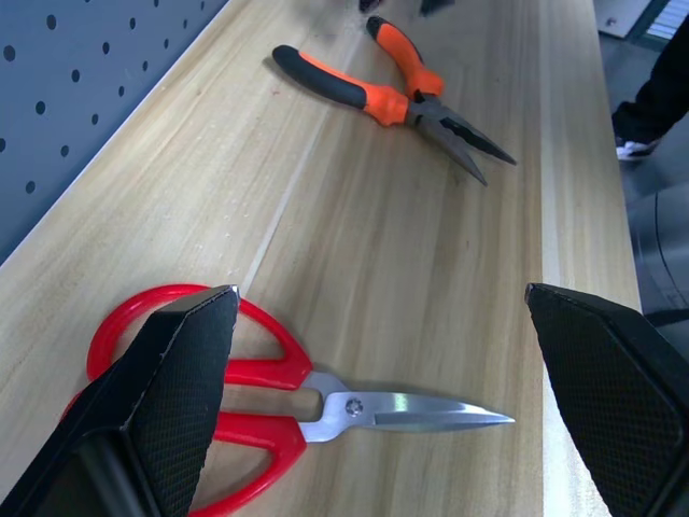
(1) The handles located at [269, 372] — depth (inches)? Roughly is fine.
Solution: Approximately 6 in.
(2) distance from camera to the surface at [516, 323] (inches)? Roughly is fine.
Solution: The surface at [516, 323] sits about 8 in away.
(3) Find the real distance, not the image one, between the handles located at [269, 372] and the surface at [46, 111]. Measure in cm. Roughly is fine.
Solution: Estimated: 15 cm.
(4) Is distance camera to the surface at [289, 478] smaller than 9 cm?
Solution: nope
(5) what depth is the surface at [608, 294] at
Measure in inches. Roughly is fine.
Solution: The depth is 9 in.
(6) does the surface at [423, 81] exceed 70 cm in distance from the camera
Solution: nope
